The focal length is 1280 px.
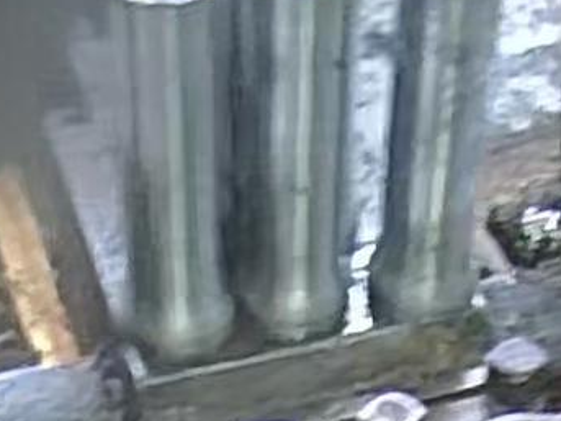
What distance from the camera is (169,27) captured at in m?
0.537

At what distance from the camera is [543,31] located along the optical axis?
2.622 metres

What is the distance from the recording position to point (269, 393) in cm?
61.8

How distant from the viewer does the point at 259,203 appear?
0.603 m

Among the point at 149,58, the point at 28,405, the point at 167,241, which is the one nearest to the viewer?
the point at 149,58

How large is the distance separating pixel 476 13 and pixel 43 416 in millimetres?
301

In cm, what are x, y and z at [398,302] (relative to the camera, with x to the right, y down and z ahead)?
(6.0, 4.7, 64.8)

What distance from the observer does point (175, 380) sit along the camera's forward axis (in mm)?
611

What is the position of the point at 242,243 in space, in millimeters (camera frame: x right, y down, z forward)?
(-18, 16, 612)

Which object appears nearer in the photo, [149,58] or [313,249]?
[149,58]

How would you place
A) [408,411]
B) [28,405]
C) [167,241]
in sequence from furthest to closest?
1. [28,405]
2. [167,241]
3. [408,411]

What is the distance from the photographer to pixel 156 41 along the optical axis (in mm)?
540

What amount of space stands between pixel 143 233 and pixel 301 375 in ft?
0.352

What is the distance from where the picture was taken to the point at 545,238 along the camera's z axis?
769 mm

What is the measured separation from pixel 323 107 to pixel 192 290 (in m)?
0.113

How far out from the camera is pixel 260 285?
2.060 ft

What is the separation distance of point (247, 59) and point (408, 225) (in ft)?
0.409

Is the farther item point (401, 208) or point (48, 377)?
point (48, 377)

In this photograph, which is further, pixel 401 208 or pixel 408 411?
pixel 401 208

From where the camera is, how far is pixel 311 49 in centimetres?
55.8

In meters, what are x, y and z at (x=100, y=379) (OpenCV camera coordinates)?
(-0.094, 0.089, 0.679)

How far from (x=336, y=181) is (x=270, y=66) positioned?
0.072m

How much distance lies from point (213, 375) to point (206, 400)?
12 mm
